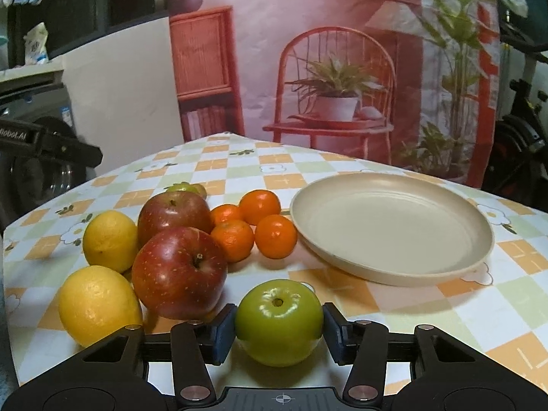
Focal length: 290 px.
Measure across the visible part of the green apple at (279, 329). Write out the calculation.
Real span ≈ 4.2 cm
Edge pixels: (279, 279), (279, 367)
Apparent span = 367 − 279 = 88 px
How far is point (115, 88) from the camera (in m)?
1.00
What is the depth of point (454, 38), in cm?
70.3
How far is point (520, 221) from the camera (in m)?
0.28
